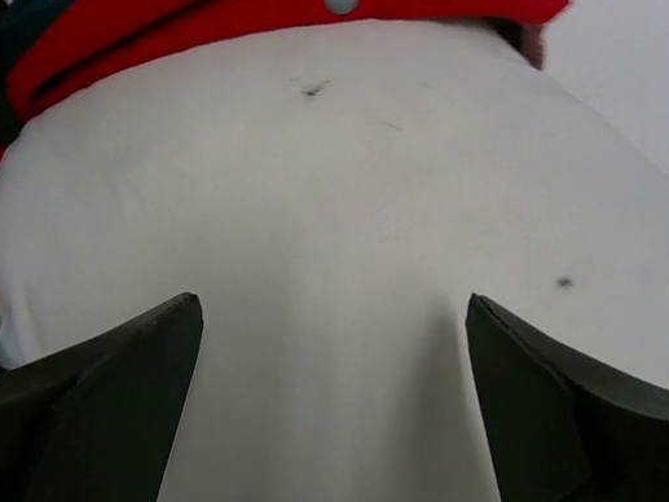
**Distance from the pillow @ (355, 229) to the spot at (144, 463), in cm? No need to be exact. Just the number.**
10

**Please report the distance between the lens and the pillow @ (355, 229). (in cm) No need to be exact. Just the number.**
17

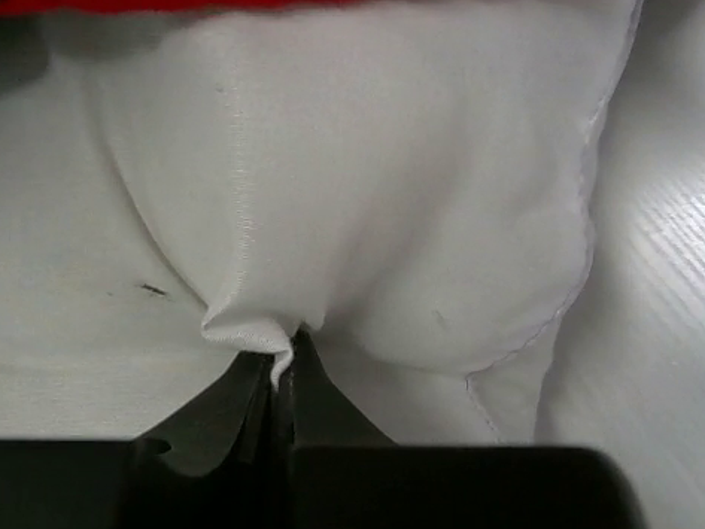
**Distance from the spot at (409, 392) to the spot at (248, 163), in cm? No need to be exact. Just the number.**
8

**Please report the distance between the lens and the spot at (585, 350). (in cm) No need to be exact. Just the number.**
21

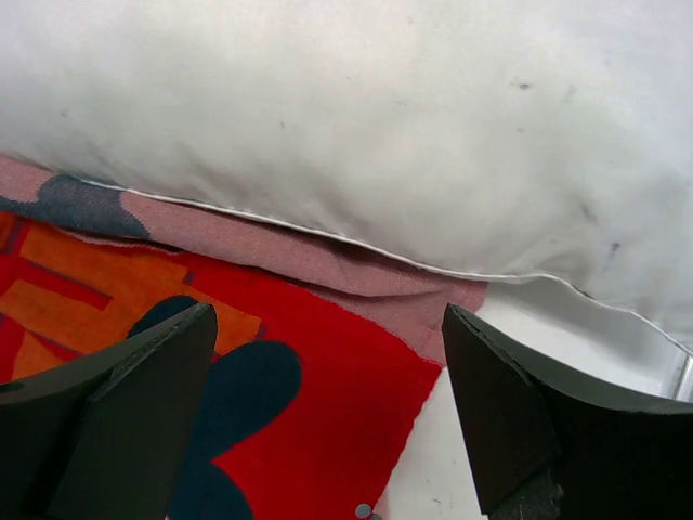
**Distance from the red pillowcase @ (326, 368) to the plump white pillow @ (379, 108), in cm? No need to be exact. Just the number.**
21

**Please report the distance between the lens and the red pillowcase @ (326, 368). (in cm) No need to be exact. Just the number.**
34

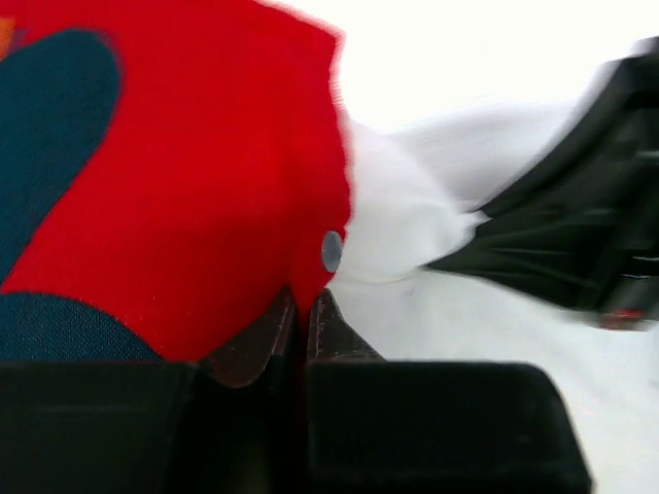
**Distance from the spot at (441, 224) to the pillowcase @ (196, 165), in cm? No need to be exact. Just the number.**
12

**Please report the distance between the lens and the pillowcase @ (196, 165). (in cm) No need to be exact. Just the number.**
17

